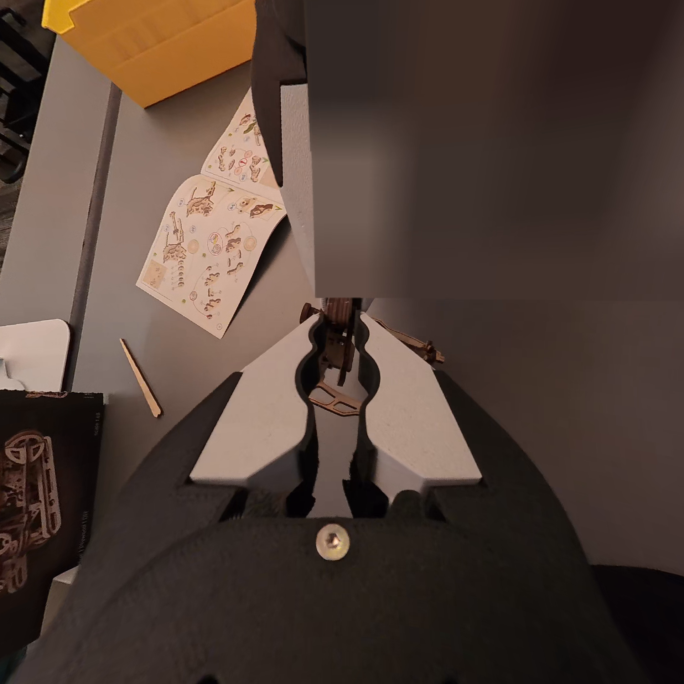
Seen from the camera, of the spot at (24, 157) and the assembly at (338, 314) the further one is the spot at (24, 157).
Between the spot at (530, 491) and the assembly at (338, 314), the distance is 3.9 in.
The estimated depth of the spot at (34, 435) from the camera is 9.7 in.
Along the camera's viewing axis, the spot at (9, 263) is 16.0 in out.
